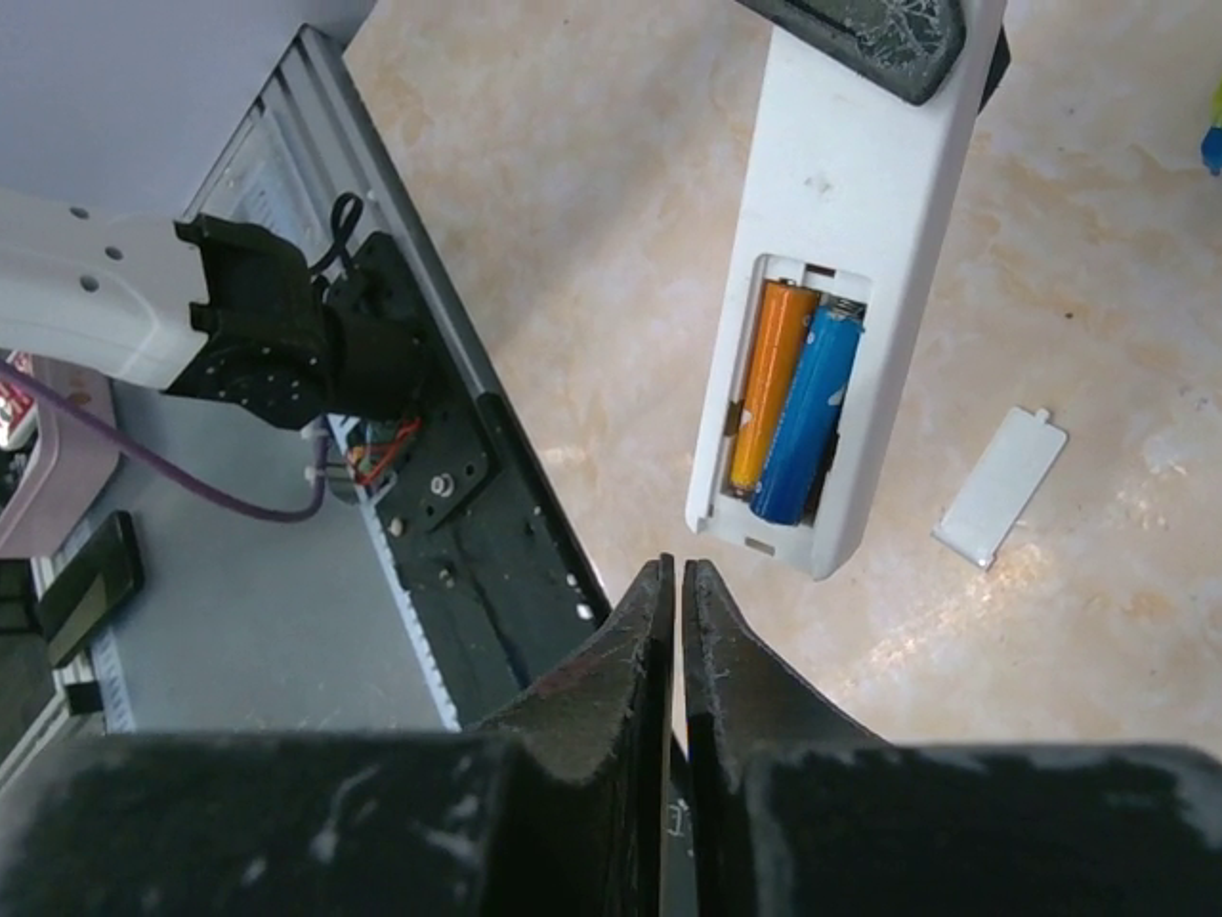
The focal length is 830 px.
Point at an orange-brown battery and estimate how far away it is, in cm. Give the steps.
Position in the image: (766, 384)
Edge pixels: (729, 481), (793, 287)
Size in the image = √((793 − 729)² + (481 − 287)²) = 204 px
Physical size ≈ 4.2 cm
Distance from the camera = focal length × physical size ÷ size in the image = 830 × 4.2 ÷ 204 = 17.1 cm
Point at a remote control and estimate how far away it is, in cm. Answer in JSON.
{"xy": [856, 213], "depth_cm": 14.5}
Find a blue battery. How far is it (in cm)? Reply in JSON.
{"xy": [810, 407], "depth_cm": 15.8}
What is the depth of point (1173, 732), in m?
0.285
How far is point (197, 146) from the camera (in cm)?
65.4
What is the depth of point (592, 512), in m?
0.434
